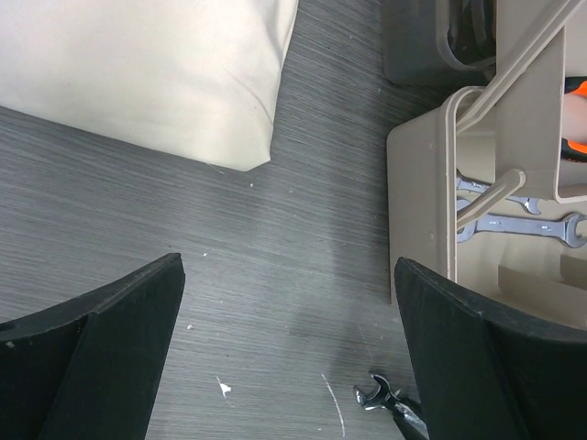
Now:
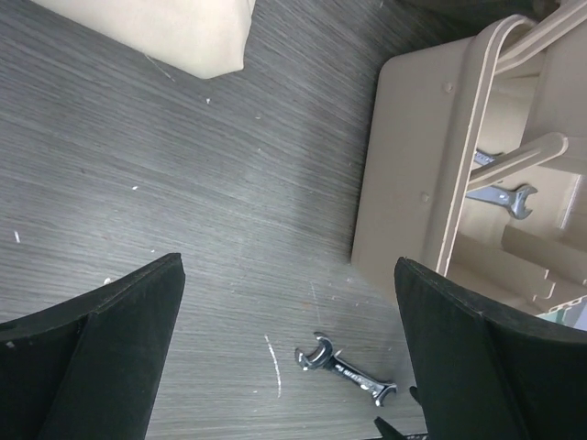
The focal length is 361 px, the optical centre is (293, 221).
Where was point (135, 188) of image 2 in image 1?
[205, 254]
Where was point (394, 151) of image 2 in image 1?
[405, 201]
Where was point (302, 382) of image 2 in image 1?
[364, 422]
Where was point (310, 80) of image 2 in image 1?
[329, 156]
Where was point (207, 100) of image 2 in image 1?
[251, 185]
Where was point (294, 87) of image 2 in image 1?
[317, 164]
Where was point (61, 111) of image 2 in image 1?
[155, 207]
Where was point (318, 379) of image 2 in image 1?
[379, 419]
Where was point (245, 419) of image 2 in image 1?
out of view
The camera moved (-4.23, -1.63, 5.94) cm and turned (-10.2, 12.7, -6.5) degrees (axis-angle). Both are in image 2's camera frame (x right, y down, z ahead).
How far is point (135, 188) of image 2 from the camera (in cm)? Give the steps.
In image 1: (205, 254)
Lens distortion: small
With the camera's turn undone = (205, 254) rotated by (10.2, -12.7, 6.5) degrees = (114, 174)
Shift in x = 114 - 135 = -21 px
Pixels from centre = 114 - 293 = -179 px
Depth = (focal length * move right - pixels from centre * move ahead) / shift = (361 * (-4.23) - (-179) * 5.94) / (-21) = (-1527.03 - (-1063.26)) / (-21) = -463.77 / (-21) = 22.1 cm
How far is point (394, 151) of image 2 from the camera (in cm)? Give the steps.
In image 1: (405, 201)
Lens distortion: small
With the camera's turn undone = (405, 201) rotated by (10.2, -12.7, 6.5) degrees = (328, 146)
Shift in x = 328 - 394 = -66 px
Pixels from centre = 328 - 293 = 35 px
Depth = (focal length * move right - pixels from centre * move ahead) / shift = (361 * (-4.23) - 35 * 5.94) / (-66) = (-1527.03 - 207.9) / (-66) = -1734.93 / (-66) = 26.3 cm
